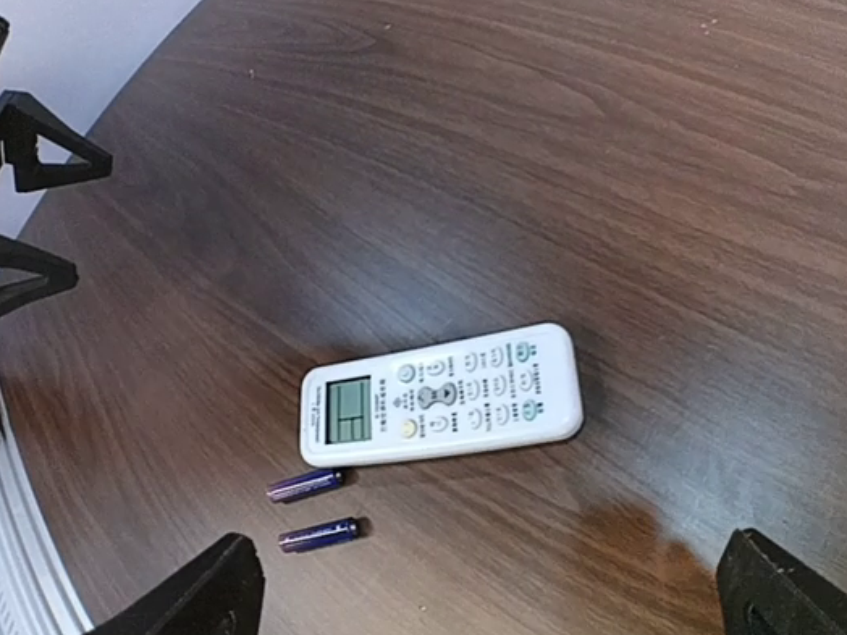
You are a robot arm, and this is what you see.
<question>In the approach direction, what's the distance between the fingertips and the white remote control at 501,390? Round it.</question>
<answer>12 centimeters</answer>
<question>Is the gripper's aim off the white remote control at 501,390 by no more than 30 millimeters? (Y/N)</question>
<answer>N</answer>
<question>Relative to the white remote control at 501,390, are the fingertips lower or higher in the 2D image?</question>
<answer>lower</answer>
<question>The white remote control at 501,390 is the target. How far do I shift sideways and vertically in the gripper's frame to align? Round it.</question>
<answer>right 1 centimeter, then down 4 centimeters</answer>
